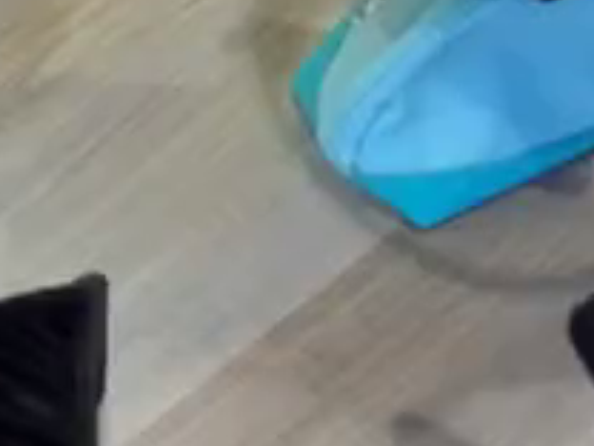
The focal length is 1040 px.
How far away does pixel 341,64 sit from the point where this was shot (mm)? approximately 355 mm
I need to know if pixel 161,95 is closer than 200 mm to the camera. no
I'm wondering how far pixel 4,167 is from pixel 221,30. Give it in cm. approximately 10.0 cm
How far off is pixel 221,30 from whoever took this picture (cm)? approximately 40.6 cm
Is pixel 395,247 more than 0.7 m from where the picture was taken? no
